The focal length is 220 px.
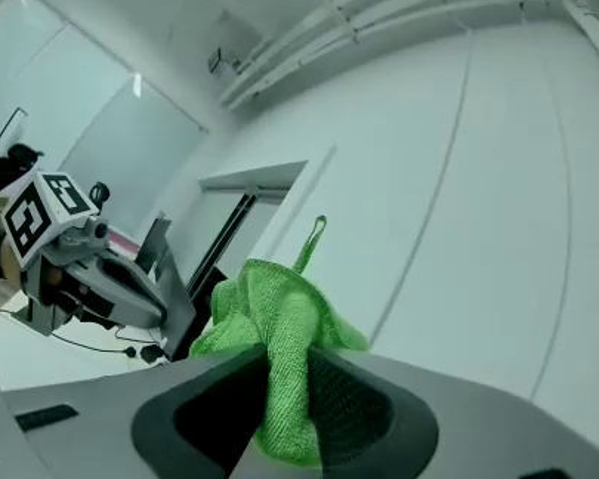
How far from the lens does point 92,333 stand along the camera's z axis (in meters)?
0.551

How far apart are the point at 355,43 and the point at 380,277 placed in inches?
66.57

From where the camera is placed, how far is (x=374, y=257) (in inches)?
21.60

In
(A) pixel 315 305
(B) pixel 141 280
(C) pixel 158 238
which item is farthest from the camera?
(C) pixel 158 238

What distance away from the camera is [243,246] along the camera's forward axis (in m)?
1.362

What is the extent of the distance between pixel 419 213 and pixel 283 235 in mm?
482

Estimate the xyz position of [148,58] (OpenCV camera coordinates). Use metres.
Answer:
(-1.812, -2.210, 1.925)

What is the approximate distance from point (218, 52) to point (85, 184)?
222.4 cm

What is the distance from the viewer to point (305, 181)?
2.936ft

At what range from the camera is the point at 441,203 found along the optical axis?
1.634ft

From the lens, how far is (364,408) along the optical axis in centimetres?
7.0

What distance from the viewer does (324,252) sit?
0.669m

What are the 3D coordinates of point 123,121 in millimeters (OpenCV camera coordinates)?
(-2021, -1362, 1978)

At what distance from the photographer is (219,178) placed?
1962 mm

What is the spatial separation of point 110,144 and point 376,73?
108.18 inches

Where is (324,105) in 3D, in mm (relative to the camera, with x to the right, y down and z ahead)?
(165, -848, 1290)

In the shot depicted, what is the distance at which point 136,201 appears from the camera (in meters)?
2.243

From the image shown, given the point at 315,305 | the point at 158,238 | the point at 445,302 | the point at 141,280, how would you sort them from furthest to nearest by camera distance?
the point at 158,238 > the point at 445,302 > the point at 141,280 > the point at 315,305

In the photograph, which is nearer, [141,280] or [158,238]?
[141,280]

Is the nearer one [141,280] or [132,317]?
[132,317]

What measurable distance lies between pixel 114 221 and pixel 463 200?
3.040 meters

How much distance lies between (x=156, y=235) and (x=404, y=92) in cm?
129.9

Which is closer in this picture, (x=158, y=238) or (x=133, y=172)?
(x=158, y=238)
